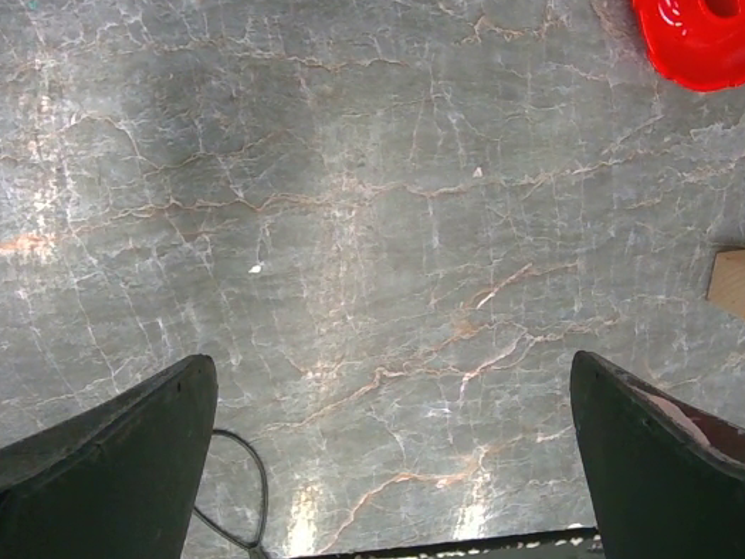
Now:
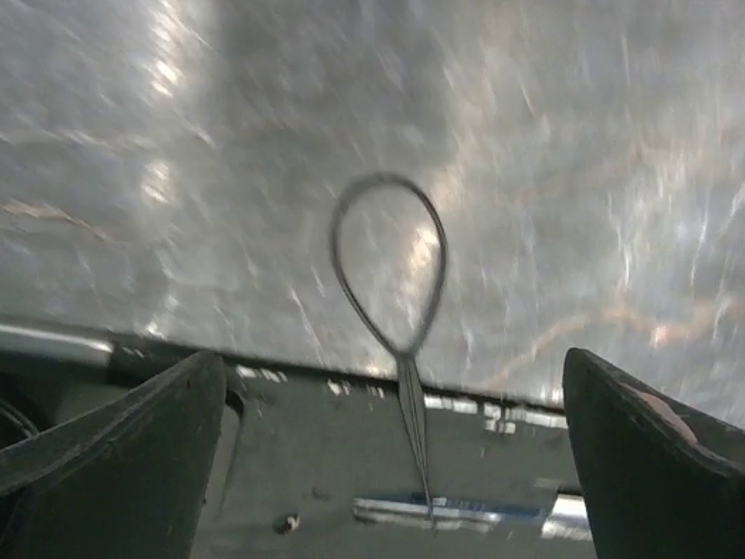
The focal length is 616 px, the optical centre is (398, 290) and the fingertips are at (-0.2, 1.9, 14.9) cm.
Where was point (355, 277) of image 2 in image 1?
[199, 500]
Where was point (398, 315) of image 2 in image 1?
[239, 518]
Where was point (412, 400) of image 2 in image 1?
out of view
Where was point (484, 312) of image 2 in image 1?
[304, 500]
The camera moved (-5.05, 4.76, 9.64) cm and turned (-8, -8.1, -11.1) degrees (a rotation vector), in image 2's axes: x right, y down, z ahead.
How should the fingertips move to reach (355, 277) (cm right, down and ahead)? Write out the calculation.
Match in image 1: (199, 500)
Lens distortion: small
Corrected for the turn = (199, 500) rotated by (8, 8.1, 11.1) degrees = (270, 372)
Disparity in y = 372 − 277 = 95 px
Pixels from centre = 372 − 290 = 82 px
Depth = (focal length × move down − pixels from centre × move ahead) ÷ disparity = (616 × 4.76 − 82 × 9.64) ÷ 95 = (2932.16 − 790.48) ÷ 95 = 2141.68 ÷ 95 = 22.5 cm
Right of the camera = (x − centre x) × depth ÷ focal length = (355 − 398) × 22.5 ÷ 616 = -1.6 cm
Down from the camera = (y − centre y) × depth ÷ focal length = (277 − 290) × 22.5 ÷ 616 = -0.5 cm
From the fingertips = (right, down, depth) − fingertips = (-1.6, -0.5, 22.5) − (-0.2, 1.9, 14.9) = (-1.4, -2.4, 7.6) cm
Would the fingertips close on that exact spot? no
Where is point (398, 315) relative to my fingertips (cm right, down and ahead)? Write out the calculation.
Match in image 1: (239, 518)
Lens distortion: small
Corrected for the turn = (239, 518) rotated by (8, 8.1, 11.1) degrees = (303, 396)
Disparity in x = 303 − 398 = -95 px
Pixels from centre = 303 − 398 = -95 px
Depth = (focal length × move right − pixels from centre × move ahead) ÷ disparity = (616 × (-5.05) − (-95) × 9.64) ÷ (-95) = (-3110.8 − (-915.8)) ÷ (-95) = -2195 ÷ (-95) = 23.1 cm
Right of the camera = (x − centre x) × depth ÷ focal length = (398 − 398) × 23.1 ÷ 616 = 0.0 cm
Down from the camera = (y − centre y) × depth ÷ focal length = (315 − 290) × 23.1 ÷ 616 = 0.9 cm
From the fingertips = (right, down, depth) − fingertips = (0.0, 0.9, 23.1) − (-0.2, 1.9, 14.9) = (0.2, -1.0, 8.2) cm
Would the fingertips close on that exact spot? no
